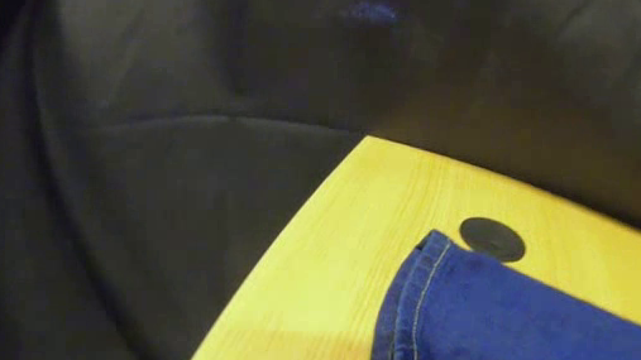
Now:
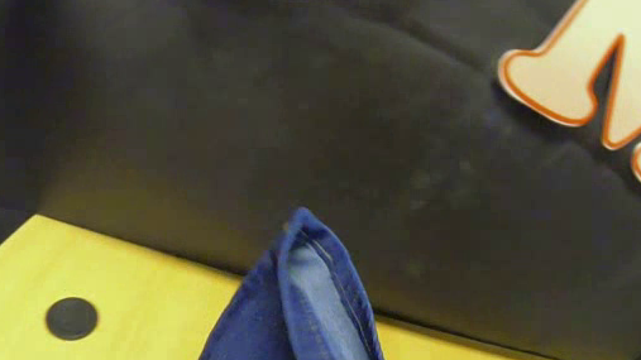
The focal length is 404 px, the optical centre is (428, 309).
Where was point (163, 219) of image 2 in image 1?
[589, 144]
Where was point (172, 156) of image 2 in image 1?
[623, 82]
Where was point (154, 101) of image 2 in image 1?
[613, 26]
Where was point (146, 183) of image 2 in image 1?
[584, 104]
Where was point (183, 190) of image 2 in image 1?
[625, 118]
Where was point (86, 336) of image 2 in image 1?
[523, 255]
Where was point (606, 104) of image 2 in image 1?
out of view
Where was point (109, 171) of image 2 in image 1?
[540, 83]
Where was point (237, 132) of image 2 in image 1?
out of view
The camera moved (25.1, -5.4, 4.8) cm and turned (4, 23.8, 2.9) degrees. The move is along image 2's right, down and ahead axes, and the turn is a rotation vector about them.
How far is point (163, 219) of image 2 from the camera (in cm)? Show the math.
Match in image 1: (589, 144)
Lens distortion: too large to triangulate
Depth ≈ 32.3 cm
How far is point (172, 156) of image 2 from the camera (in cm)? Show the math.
Match in image 1: (623, 82)
Lens distortion: too large to triangulate
Depth ≈ 27.3 cm
